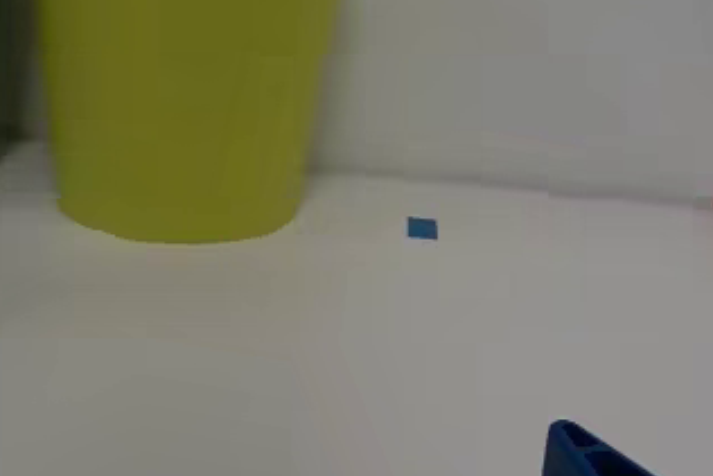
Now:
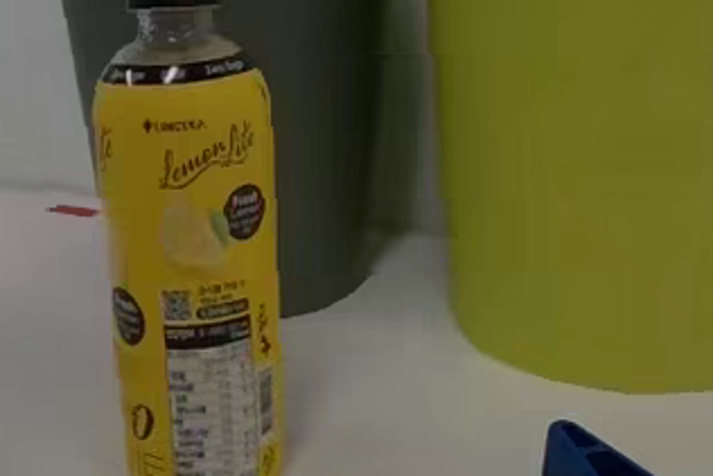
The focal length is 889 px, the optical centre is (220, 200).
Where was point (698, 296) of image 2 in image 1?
[233, 166]
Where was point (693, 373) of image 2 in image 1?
[232, 227]
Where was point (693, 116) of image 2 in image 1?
[224, 23]
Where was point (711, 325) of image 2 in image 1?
[244, 189]
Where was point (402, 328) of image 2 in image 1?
[13, 209]
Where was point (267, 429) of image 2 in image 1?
out of view
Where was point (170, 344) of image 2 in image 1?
out of view
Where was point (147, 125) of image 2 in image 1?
out of view
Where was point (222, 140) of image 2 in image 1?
out of view
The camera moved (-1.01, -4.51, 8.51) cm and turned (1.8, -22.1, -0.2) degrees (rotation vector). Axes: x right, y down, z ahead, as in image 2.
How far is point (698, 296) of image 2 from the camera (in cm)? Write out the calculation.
Same point in image 1: (233, 166)
Lens distortion: small
Corrected for the turn = (233, 166) rotated by (-1.8, 22.1, 0.2) degrees = (596, 193)
Disparity in y = 193 - 296 = -103 px
Pixels from centre = 193 - 200 = -7 px
Depth = (focal length * move down - pixels from centre * move ahead) / disparity = (889 * (-4.51) - (-7) * 8.51) / (-103) = (-4009.39 - (-59.57)) / (-103) = -3949.82 / (-103) = 38.3 cm
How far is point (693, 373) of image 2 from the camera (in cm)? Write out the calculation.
Same point in image 1: (232, 227)
Lens distortion: small
Corrected for the turn = (232, 227) rotated by (-1.8, 22.1, 0.2) degrees = (595, 260)
Disparity in y = 260 - 373 = -113 px
Pixels from centre = 260 - 200 = 60 px
Depth = (focal length * move down - pixels from centre * move ahead) / disparity = (889 * (-4.51) - 60 * 8.51) / (-113) = (-4009.39 - 510.6) / (-113) = -4519.99 / (-113) = 40.0 cm
